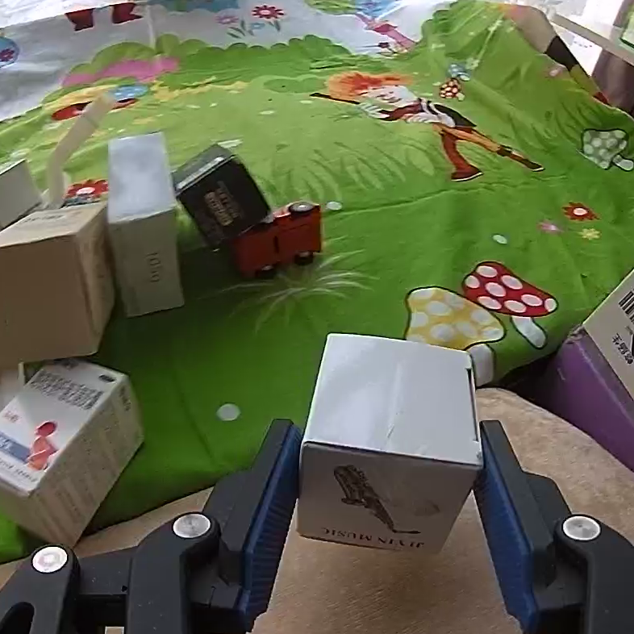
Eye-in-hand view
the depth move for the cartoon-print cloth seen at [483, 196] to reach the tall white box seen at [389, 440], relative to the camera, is closer
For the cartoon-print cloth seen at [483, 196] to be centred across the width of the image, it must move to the left.
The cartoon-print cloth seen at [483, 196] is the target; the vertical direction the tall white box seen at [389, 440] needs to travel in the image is up.
